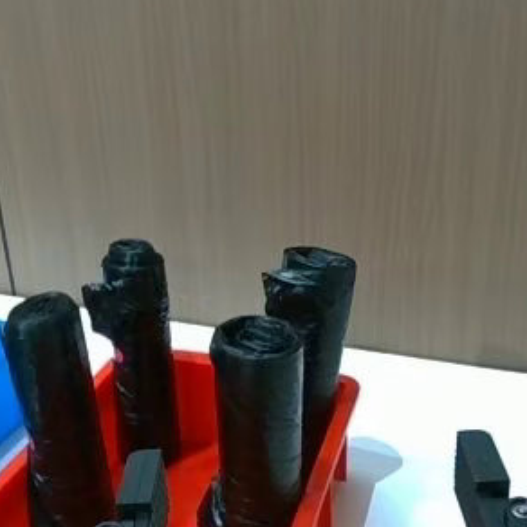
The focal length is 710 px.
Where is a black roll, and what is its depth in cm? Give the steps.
Position in the image: (71, 491)
Opposite edges: (24, 420), (95, 409)
Size in pixels = √((95 - 24)² + (420 - 409)²) = 72 px
True size ≈ 3.7 cm
Distance = focal length × true size / size in pixels = 710 × 3.7 / 72 = 36.5 cm
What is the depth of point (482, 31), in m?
0.53
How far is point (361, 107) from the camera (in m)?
0.58
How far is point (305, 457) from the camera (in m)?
0.44
